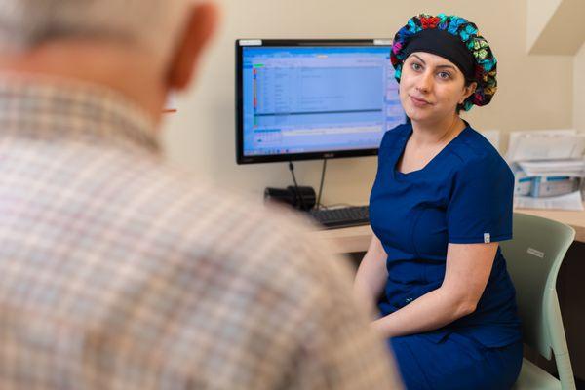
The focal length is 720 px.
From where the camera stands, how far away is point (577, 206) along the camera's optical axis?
8.30ft

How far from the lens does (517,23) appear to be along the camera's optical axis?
2.86m

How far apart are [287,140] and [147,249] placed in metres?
1.95

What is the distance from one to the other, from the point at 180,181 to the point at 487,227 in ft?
4.15

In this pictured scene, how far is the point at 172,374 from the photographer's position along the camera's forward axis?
45cm

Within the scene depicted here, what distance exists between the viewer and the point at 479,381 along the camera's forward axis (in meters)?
1.68

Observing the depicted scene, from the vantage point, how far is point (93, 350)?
445 mm

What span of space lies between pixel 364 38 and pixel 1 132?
7.17 feet

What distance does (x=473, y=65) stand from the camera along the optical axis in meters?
1.82

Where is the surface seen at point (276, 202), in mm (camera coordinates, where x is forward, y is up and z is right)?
(2428, -25, -54)

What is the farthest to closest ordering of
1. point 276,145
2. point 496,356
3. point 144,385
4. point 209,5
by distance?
point 276,145 → point 496,356 → point 209,5 → point 144,385

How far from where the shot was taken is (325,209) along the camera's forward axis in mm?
2477

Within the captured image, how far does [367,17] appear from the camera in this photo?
2.59 metres

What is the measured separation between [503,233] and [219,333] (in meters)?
1.33

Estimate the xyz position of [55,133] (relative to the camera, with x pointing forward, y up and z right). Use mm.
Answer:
(494, 42, -163)

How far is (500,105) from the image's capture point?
2.90 meters

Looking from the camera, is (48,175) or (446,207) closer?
(48,175)

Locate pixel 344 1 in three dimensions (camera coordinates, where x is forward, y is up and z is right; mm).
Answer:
(2555, 686, 185)

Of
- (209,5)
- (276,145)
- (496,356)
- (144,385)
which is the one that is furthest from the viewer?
(276,145)

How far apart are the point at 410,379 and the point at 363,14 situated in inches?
55.5

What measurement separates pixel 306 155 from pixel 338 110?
191 millimetres

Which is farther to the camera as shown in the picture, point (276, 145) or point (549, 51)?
point (549, 51)

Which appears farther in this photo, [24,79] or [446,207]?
[446,207]
